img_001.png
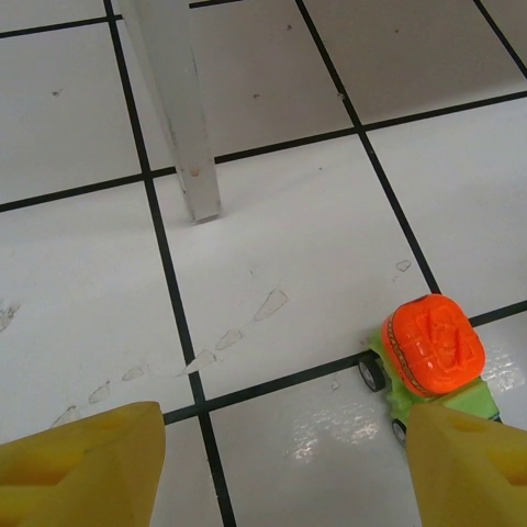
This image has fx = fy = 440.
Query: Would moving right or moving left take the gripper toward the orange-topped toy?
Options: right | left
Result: right
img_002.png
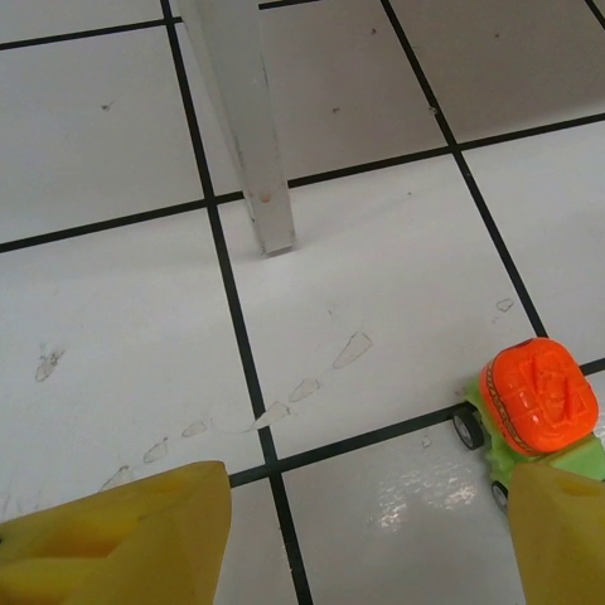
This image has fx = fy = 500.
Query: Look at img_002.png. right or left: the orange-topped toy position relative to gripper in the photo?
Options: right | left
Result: right
